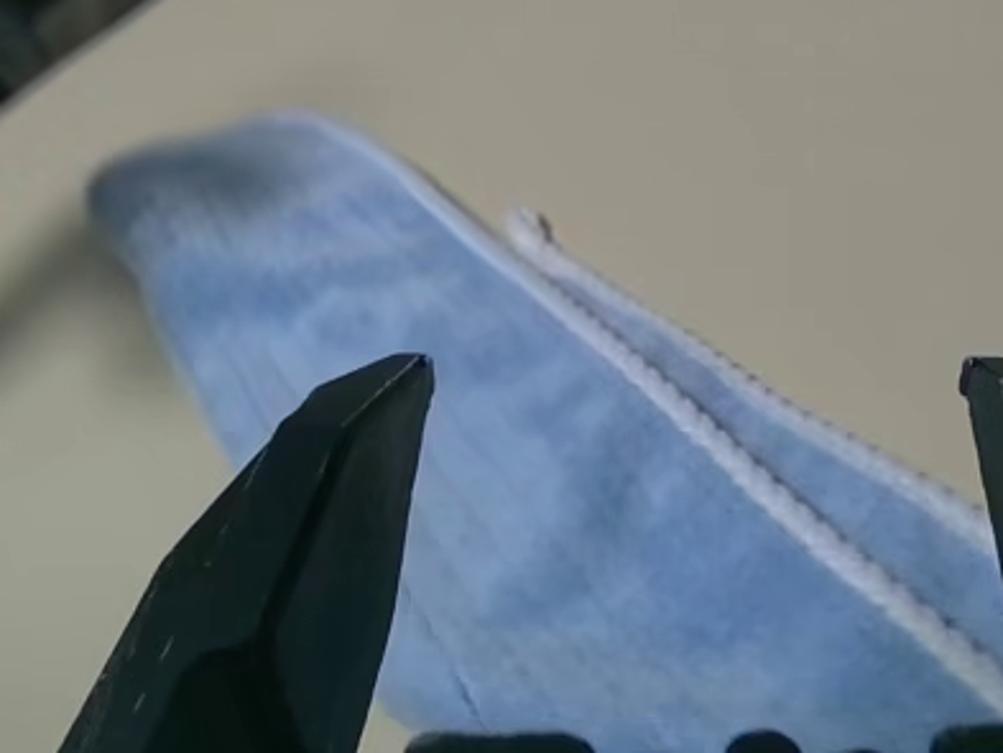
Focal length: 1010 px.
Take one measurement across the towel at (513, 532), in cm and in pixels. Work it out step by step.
Actual size ≈ 12.4 cm
Endpoints: (395, 712), (655, 318)
Size in the image = √((655 - 395)² + (712 - 318)²) = 472 px
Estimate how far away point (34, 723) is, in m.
0.283
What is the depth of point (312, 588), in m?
0.087
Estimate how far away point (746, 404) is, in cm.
25.3
